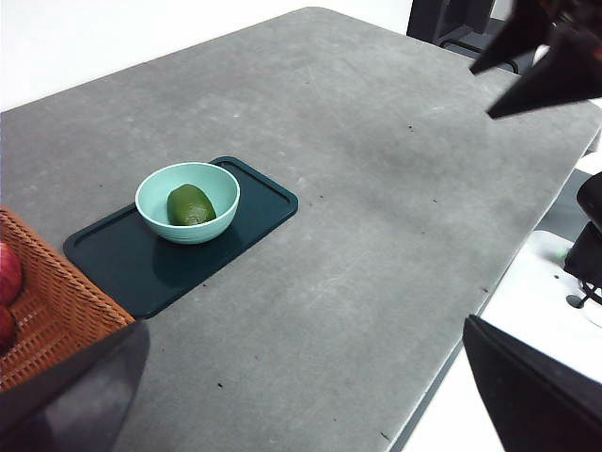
What's the actual width across the dark green avocado at (190, 203)? Answer: I'd estimate 2.0 in.
What's the distance from my viewpoint to the dark green avocado at (190, 203)? Answer: It's roughly 21.0 in from the lens.
